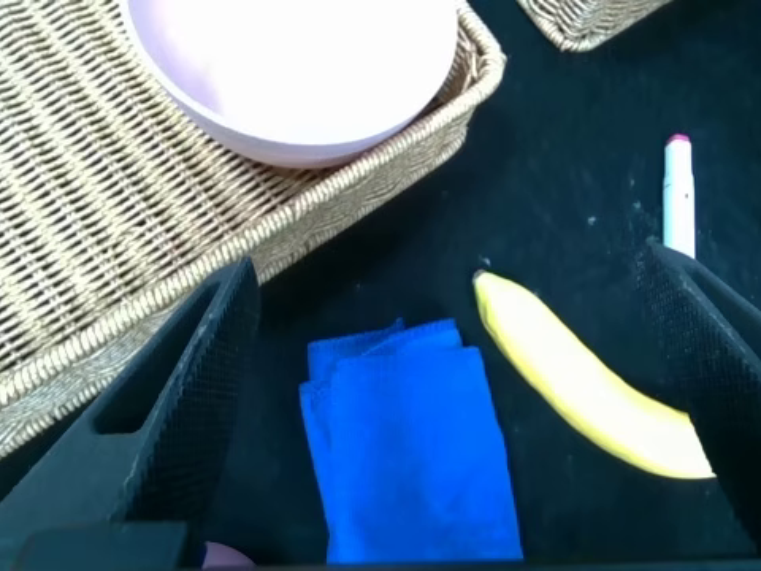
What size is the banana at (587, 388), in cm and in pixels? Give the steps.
Physical size ≈ 15.0 cm
Edges: (478, 302), (702, 478)
Size in pixels = √((702 - 478)² + (478 - 302)²) = 285 px
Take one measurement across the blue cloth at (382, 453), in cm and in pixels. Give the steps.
Physical size ≈ 9.0 cm
Edges: (315, 465), (499, 433)
Size in pixels = √((499 - 315)² + (465 - 433)²) = 187 px
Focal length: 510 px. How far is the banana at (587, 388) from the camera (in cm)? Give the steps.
Depth = focal length · physical size / size in pixels = 510 · 15.0 / 285 = 26.8 cm
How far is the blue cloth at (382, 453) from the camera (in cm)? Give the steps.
Depth = focal length · physical size / size in pixels = 510 · 9.0 / 187 = 24.5 cm
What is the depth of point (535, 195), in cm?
31.9
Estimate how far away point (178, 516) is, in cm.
7.6
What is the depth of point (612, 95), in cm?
35.1
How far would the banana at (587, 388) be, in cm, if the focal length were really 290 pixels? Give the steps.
Depth = focal length · physical size / size in pixels = 290 · 15.0 / 285 = 15.3 cm
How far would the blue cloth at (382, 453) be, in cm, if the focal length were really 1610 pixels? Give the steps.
Depth = focal length · physical size / size in pixels = 1610 · 9.0 / 187 = 77.5 cm
